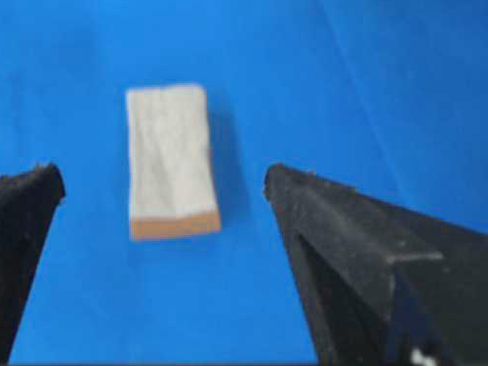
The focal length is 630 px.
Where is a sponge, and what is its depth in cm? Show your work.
Location: (169, 161)
Endpoints: (129, 165), (210, 158)
Span in pixels = √((210 − 129)² + (165 − 158)²) = 81 px
Real span ≈ 5.4 cm
Distance = focal length × real span ÷ span in pixels = 630 × 5.4 ÷ 81 = 42.0 cm
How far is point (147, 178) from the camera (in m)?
0.419
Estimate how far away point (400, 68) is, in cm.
47.8
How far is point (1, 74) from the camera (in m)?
0.510
